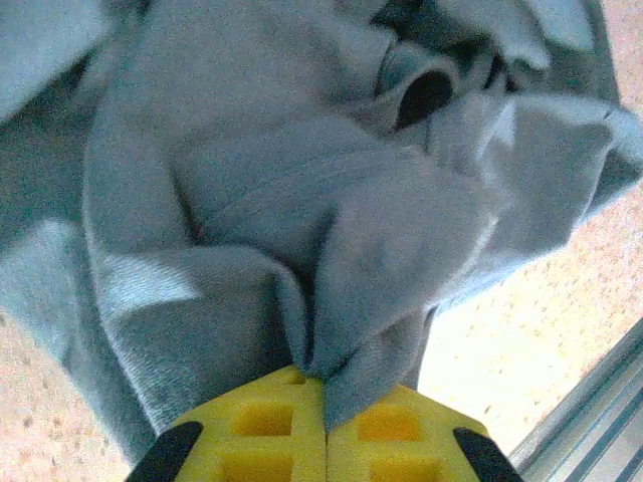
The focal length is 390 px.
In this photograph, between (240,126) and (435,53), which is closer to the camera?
(240,126)

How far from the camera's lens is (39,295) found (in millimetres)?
134

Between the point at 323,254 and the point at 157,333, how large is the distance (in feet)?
0.14

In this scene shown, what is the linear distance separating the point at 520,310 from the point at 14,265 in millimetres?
265

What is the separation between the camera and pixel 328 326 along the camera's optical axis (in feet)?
0.25

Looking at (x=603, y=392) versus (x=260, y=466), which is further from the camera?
(x=603, y=392)

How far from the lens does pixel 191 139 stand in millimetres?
128

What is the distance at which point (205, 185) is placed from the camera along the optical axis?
116 mm

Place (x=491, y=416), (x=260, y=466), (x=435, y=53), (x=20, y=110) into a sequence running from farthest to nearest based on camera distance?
(x=491, y=416) > (x=435, y=53) > (x=20, y=110) > (x=260, y=466)

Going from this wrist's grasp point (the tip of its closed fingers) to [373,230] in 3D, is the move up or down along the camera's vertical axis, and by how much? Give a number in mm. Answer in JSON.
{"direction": "up", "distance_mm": 36}

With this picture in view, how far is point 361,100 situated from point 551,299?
0.662 ft

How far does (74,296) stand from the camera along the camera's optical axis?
0.13 m

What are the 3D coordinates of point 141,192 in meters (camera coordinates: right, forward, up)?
(-0.050, 0.108, 0.013)

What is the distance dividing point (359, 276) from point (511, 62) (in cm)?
17.6

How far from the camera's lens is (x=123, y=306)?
0.300ft

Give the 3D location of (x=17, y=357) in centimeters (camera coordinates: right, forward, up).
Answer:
(-11.6, 14.8, -4.5)

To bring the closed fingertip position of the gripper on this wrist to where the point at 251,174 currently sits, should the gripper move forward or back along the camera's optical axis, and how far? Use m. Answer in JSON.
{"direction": "forward", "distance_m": 0.021}

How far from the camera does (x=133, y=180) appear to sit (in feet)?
0.36

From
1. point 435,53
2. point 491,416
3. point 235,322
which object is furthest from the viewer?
point 491,416

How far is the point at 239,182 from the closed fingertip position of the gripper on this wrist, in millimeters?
60

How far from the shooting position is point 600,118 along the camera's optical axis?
225 mm

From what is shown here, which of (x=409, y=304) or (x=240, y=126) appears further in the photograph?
(x=240, y=126)

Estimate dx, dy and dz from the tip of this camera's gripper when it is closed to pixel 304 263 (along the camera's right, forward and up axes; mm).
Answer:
(-5, 0, 29)

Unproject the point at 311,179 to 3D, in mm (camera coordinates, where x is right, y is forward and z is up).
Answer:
(-2, 102, 16)

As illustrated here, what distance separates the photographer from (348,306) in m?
0.08

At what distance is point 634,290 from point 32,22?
0.40 m

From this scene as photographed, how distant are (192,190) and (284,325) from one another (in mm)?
53
